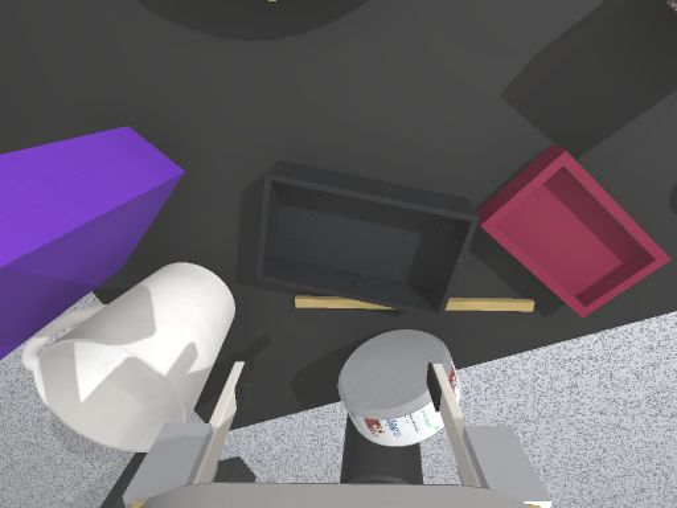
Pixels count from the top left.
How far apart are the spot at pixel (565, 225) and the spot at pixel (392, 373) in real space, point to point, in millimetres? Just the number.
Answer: 153
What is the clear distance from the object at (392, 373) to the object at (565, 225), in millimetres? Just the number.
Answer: 78
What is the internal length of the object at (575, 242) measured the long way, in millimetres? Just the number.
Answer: 91
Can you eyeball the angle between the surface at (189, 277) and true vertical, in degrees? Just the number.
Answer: 5
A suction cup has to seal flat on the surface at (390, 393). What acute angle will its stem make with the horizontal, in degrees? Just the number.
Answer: 0
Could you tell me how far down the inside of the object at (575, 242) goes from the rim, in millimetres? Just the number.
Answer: 14
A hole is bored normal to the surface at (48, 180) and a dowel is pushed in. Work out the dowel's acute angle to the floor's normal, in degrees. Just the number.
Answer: 90
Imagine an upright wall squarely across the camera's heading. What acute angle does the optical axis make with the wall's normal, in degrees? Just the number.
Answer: 63
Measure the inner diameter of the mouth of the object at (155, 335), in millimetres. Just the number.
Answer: 89
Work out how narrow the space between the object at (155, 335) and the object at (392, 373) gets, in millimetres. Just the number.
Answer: 92
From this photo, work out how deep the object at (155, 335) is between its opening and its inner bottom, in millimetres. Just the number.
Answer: 101
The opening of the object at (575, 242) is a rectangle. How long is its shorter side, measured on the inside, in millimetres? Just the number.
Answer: 50
